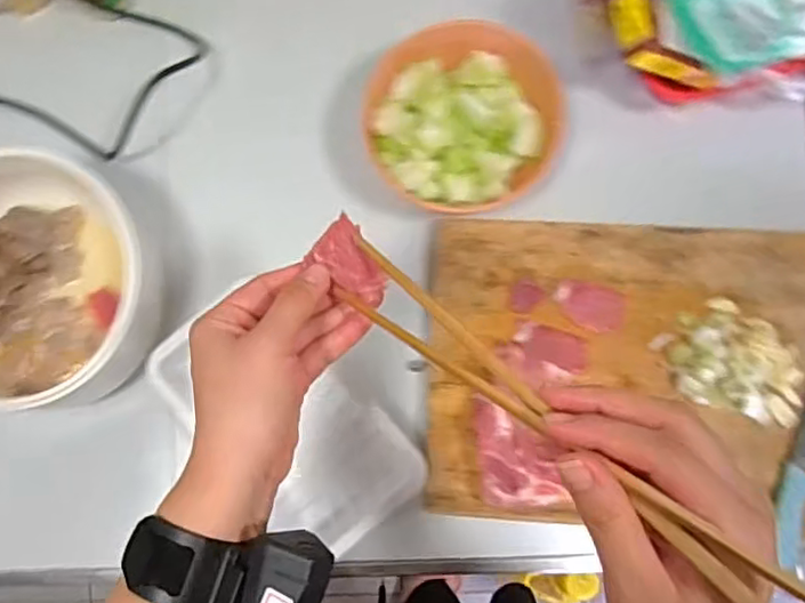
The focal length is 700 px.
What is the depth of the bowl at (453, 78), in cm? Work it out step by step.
Edge pixels: (362, 117), (564, 117)
True span: about 15.8 cm
Apparent span = 564 - 362 = 202 px
Depth = focal length * true span / apparent span = 700 * 15.8 / 202 = 54.8 cm
